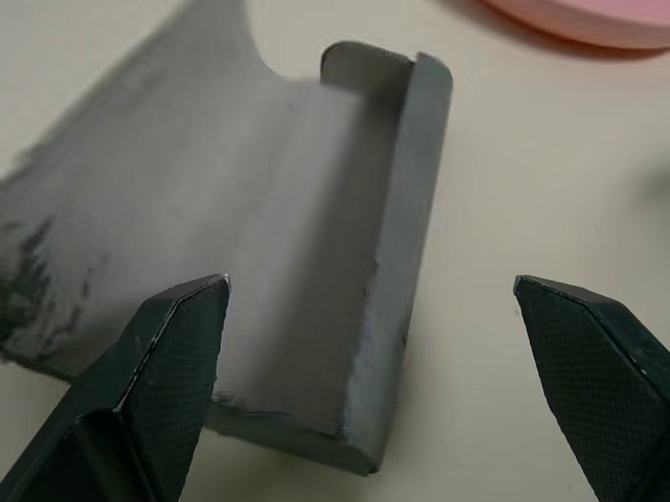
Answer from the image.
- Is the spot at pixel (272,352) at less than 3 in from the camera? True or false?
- false
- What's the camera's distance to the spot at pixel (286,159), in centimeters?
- I'd estimate 16.8 cm.
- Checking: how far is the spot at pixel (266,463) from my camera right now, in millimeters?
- That's 98 mm.
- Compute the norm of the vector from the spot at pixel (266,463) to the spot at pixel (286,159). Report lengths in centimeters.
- roughly 11.3 cm
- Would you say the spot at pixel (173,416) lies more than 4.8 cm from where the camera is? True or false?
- true
